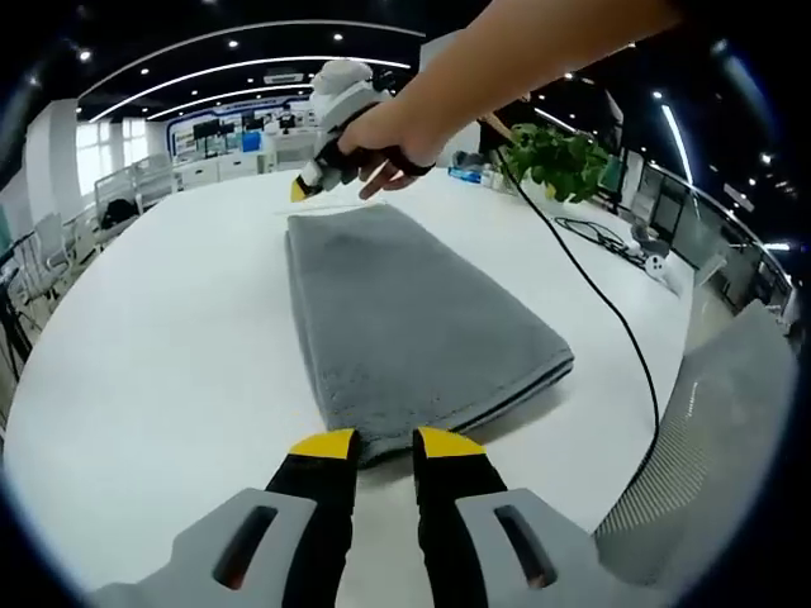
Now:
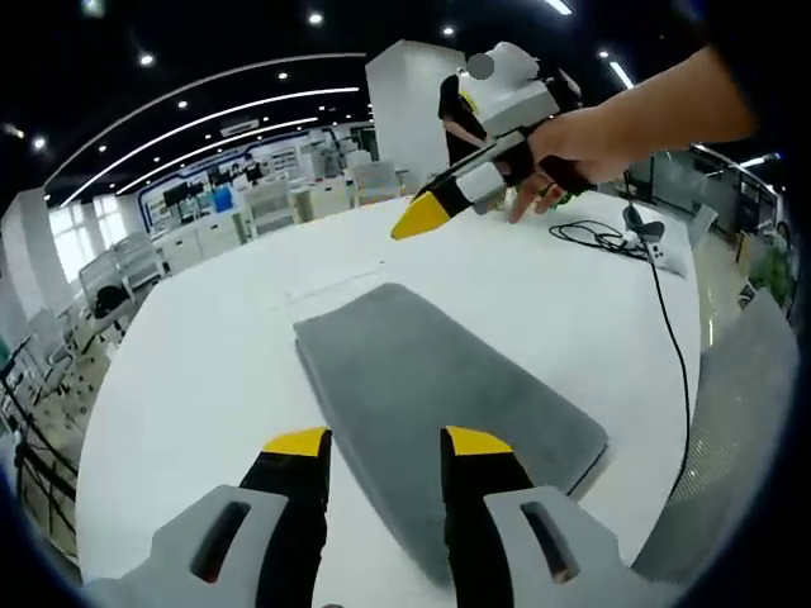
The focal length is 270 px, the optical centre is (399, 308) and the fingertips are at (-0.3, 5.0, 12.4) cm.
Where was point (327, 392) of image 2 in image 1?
[305, 285]
